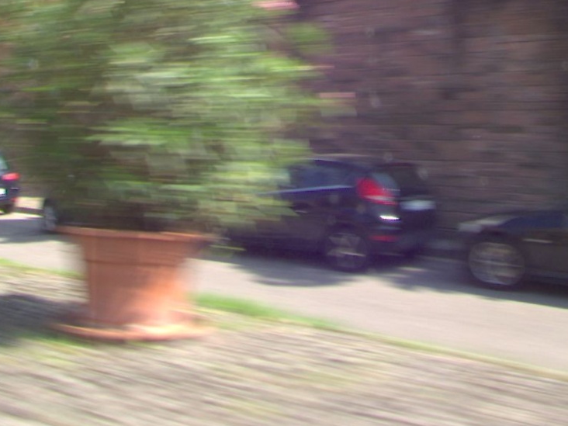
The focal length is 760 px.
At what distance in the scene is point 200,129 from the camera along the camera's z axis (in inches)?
162

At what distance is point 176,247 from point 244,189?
20.1 inches

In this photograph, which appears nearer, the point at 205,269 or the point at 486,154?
the point at 205,269

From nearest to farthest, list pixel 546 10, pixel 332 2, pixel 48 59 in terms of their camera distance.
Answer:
1. pixel 48 59
2. pixel 546 10
3. pixel 332 2

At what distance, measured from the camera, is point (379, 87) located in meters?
12.7

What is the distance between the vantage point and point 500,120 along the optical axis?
11472mm

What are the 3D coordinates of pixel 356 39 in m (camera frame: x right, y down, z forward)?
(1.25, -2.89, 12.94)

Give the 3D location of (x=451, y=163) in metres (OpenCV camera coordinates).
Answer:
(2.68, -0.76, 12.01)

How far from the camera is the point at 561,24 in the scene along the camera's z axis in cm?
1083

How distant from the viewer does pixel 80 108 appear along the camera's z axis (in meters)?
4.20

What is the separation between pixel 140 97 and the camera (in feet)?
13.5

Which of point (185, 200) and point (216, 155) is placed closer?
point (185, 200)

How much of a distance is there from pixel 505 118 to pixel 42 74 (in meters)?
8.68

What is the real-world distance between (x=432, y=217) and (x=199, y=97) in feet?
22.2

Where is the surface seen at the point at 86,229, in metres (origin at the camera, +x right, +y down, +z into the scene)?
(-1.22, 0.09, 4.79)

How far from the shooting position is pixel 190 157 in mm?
4330

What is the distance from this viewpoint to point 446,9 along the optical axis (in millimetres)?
11892

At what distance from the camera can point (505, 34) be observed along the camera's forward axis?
11360mm

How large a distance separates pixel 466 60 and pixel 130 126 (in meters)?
8.77

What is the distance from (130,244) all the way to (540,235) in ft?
17.4

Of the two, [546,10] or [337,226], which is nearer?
[337,226]

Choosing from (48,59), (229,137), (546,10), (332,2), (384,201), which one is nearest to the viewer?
(48,59)

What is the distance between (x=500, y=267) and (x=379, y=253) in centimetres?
167
